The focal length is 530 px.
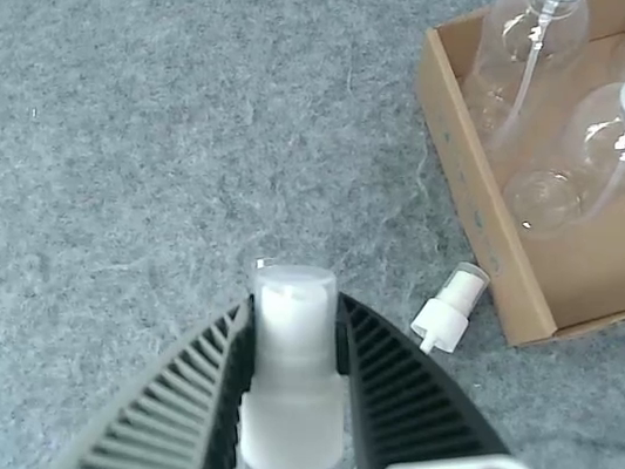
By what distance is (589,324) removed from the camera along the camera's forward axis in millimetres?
245

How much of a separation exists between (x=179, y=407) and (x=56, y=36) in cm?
31.1

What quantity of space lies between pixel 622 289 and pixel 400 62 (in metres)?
0.165

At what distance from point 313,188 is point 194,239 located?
0.069 metres

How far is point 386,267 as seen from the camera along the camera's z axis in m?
0.269

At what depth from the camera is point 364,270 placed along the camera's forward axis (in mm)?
269

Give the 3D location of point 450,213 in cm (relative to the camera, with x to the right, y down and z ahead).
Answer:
(7.2, -1.1, 27.5)

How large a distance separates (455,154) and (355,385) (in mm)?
183

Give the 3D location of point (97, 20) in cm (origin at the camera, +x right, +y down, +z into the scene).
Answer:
(-13.1, -13.0, 33.3)

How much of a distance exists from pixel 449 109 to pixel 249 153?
0.108 meters

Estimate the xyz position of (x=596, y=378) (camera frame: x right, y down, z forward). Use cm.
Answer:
(13.3, 6.7, 24.4)

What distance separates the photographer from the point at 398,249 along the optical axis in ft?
0.889

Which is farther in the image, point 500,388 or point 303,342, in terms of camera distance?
point 500,388

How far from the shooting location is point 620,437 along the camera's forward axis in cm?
23.6

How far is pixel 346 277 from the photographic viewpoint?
10.59 inches

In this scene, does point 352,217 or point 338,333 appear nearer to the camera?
point 338,333

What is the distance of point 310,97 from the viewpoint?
11.74 inches

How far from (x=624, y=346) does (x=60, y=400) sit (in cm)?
27.5

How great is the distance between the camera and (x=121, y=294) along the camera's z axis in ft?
0.909

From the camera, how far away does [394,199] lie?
278mm

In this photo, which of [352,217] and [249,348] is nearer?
[249,348]
